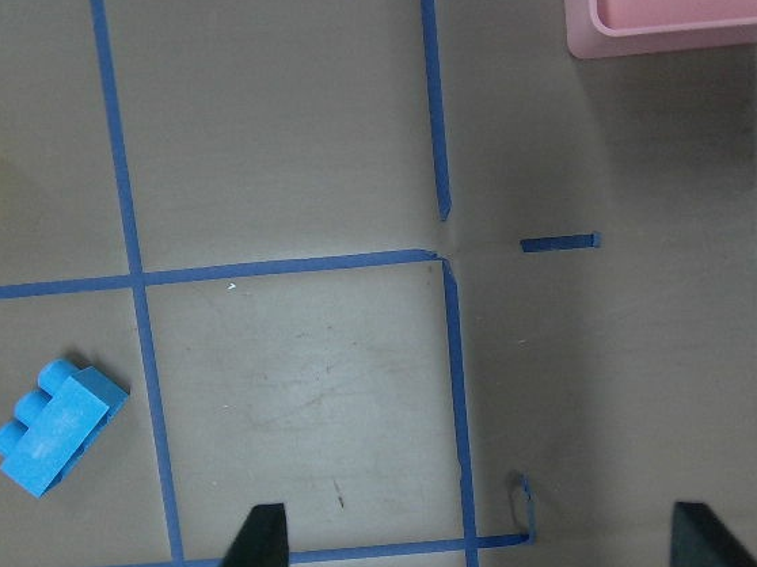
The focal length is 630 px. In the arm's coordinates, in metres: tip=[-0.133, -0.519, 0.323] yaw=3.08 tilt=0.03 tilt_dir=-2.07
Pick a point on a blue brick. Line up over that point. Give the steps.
Blue brick: pixel (59, 419)
Spot straight below the gripper: (449, 323)
Gap right in the image ≈ -0.294 m
Gap up in the image ≈ -0.062 m
Image right, in the arm's axes = (cos(yaw), sin(yaw)) = (cos(3.08), sin(3.08)) = (-0.998, 0.062)
Image up, in the arm's axes = (-sin(yaw), cos(yaw)) = (-0.062, -0.998)
Move = gap right × image right + gap up × image up = -0.294 × (-0.998, 0.062) + (-0.062) × (-0.062, -0.998) = (0.297, 0.044) m
Goal = tip + move = (-0.133, -0.519) + (0.297, 0.044) = (0.164, -0.475) m
Distance to move = √(0.297² + 0.044²) = 0.300 m
Lined up before moving (within 0.02 m)? 0.300 ≥ 0.02, so no
